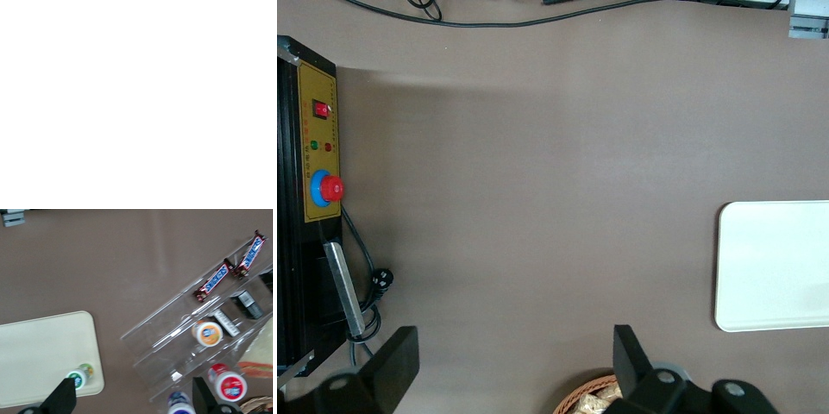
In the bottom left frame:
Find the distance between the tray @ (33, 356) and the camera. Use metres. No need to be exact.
0.66
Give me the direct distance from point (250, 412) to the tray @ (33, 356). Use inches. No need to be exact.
26
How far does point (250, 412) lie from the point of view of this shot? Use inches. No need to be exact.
20
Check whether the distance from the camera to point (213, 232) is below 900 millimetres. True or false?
true
